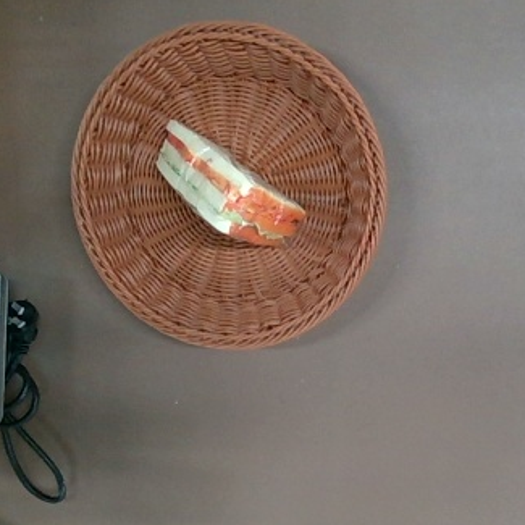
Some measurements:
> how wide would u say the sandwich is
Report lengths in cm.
5.1 centimeters.
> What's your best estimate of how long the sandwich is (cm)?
14.3 centimeters.
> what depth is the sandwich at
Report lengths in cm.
51.4 centimeters.
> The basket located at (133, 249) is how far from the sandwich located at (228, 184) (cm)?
16.0 centimeters.
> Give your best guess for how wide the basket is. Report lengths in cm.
29.1 centimeters.
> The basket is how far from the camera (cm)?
62.2 centimeters.
